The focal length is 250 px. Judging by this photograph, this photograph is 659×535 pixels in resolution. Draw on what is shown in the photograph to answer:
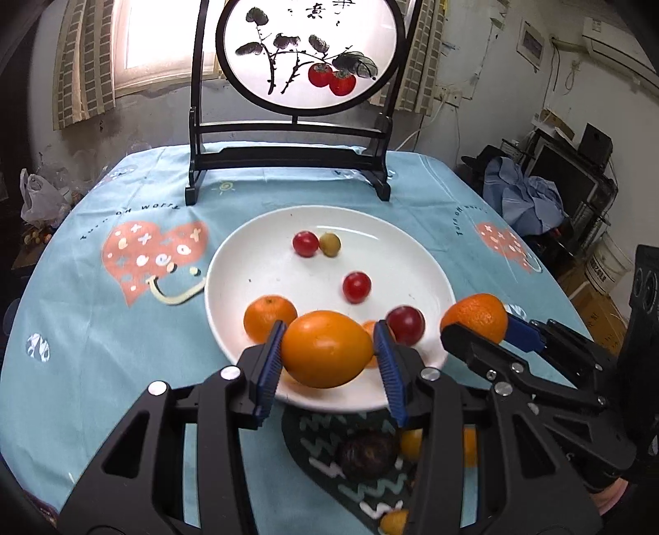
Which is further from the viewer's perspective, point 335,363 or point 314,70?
point 314,70

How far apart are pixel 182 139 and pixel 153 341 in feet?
3.200

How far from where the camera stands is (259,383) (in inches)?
2.98

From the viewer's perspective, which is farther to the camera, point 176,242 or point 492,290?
point 492,290

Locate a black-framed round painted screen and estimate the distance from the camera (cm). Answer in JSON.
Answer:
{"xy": [307, 54], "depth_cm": 30.1}

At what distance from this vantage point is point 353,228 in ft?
1.100

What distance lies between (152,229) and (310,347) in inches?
11.97

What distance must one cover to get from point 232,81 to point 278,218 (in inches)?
10.30

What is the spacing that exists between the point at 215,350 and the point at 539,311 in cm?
44.4

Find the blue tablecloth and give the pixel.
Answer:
(103, 329)

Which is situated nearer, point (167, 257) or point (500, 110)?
point (167, 257)

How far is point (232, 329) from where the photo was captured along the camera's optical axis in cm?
20.3

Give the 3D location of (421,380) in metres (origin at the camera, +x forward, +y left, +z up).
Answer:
(0.073, -0.030, -0.039)

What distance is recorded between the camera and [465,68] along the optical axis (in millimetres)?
841

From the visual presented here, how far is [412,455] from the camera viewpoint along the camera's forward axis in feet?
0.465

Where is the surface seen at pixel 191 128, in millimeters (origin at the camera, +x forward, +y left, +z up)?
(316, 217, 209)

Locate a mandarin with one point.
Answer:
(270,319)

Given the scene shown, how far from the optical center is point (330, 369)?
3.73 inches

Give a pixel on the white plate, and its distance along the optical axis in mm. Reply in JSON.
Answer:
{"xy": [264, 272], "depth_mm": 272}

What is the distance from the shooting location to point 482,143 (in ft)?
3.762

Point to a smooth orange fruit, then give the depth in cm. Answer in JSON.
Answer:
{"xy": [325, 350], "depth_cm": 9.5}

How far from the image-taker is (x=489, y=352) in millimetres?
104
